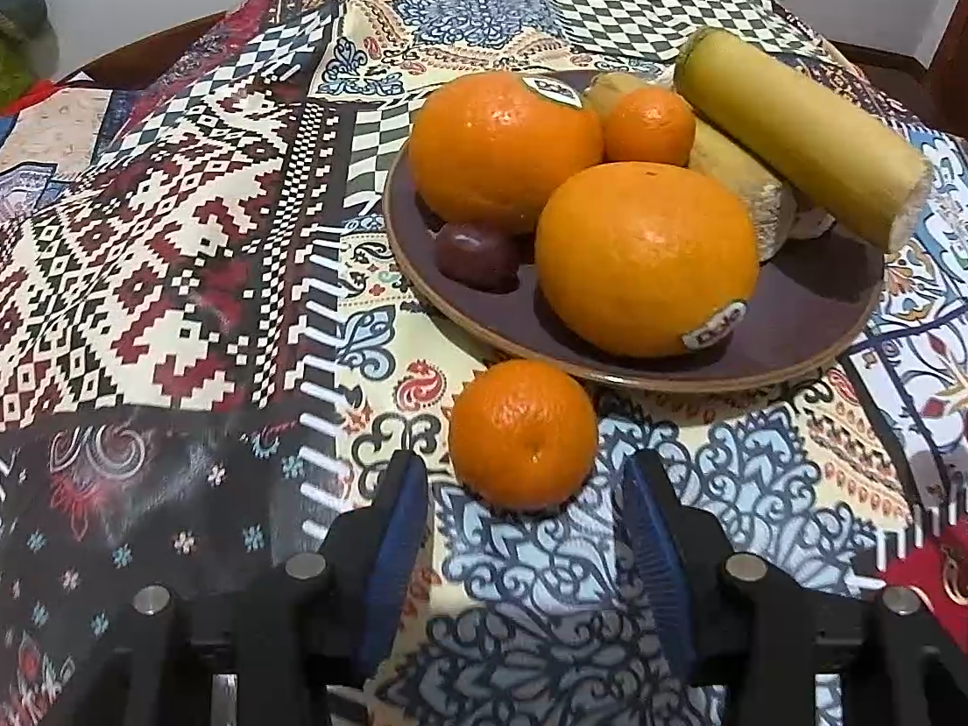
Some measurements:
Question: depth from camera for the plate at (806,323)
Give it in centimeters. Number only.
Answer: 16.0

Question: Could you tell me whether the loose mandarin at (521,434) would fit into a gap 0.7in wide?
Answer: No

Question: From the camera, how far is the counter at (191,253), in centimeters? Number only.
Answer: 16.0

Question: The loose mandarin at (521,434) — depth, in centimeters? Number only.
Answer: 12.1

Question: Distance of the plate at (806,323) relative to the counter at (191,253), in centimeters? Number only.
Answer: 21.0

